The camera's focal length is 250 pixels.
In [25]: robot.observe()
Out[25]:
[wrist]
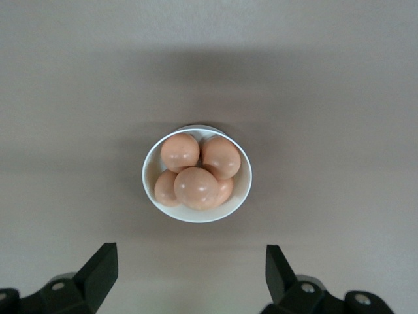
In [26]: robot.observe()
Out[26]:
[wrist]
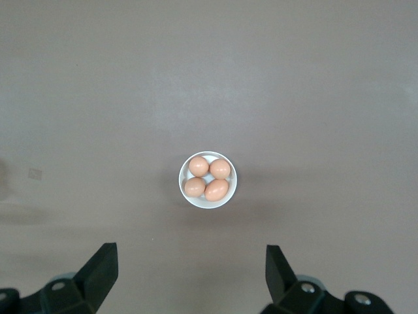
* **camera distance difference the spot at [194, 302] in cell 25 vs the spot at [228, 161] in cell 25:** 7 inches
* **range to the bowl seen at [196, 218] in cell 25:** 12 inches
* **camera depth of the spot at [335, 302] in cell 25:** 4 inches
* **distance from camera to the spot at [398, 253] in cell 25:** 15 inches
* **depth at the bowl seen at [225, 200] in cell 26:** 21 inches
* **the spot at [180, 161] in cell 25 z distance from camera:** 10 inches
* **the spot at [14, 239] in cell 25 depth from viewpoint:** 14 inches
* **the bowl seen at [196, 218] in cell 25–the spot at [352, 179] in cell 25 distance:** 8 inches
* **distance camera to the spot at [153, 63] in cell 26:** 21 inches
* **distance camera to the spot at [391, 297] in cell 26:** 23 inches
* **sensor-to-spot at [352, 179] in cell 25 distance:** 13 inches
